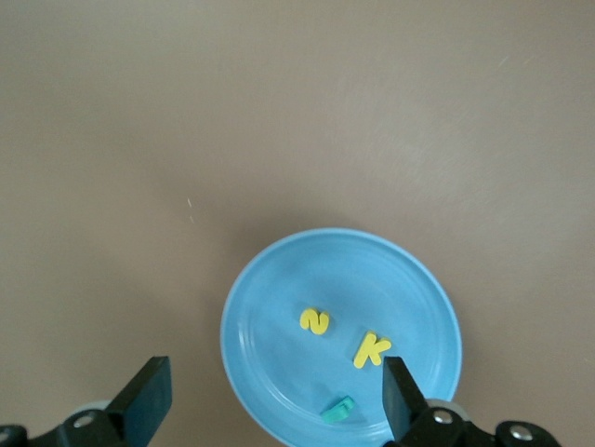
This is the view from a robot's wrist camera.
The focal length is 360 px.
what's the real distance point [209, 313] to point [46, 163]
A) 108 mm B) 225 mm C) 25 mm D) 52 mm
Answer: B
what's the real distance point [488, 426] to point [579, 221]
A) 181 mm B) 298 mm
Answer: A
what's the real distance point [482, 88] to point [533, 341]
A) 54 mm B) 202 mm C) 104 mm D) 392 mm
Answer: B
